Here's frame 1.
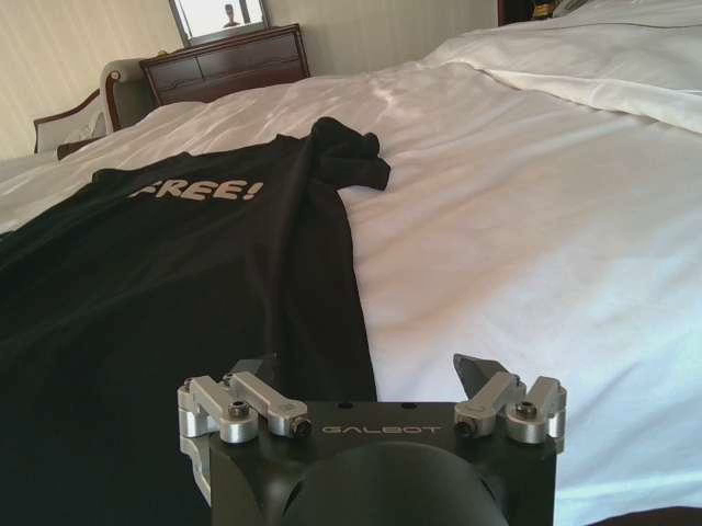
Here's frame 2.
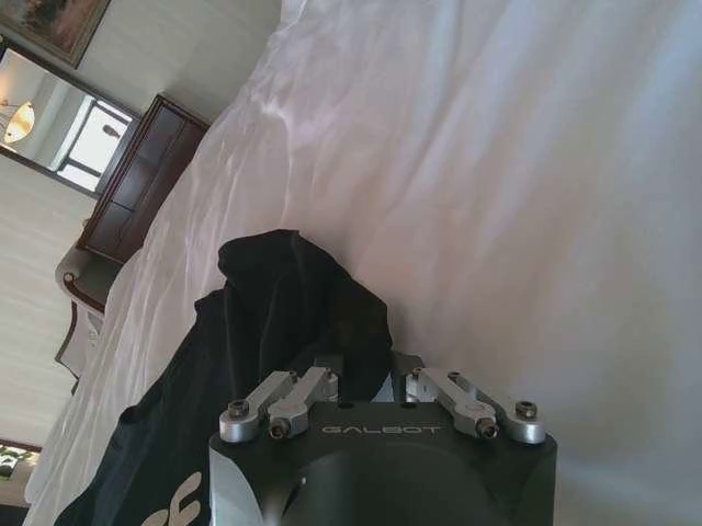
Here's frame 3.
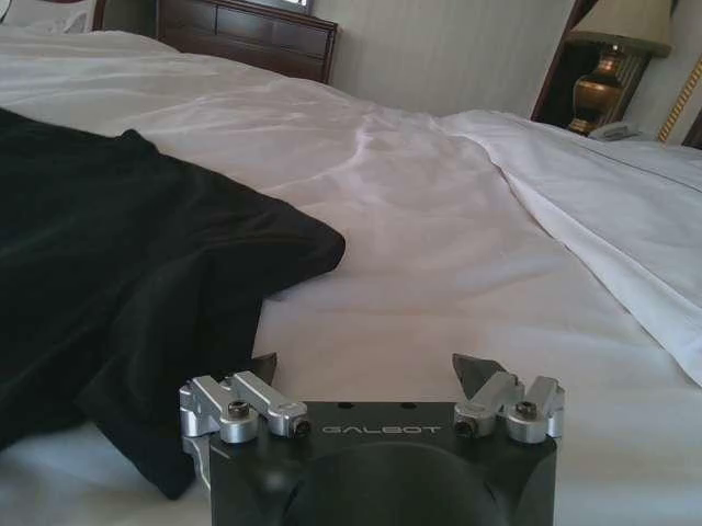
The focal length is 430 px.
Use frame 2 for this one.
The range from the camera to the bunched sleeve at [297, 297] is 281 millimetres.
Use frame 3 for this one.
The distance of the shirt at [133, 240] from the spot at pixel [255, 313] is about 94 millimetres.
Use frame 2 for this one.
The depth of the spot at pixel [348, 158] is 340 millimetres.
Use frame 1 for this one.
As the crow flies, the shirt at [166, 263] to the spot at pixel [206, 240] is 46 millimetres.
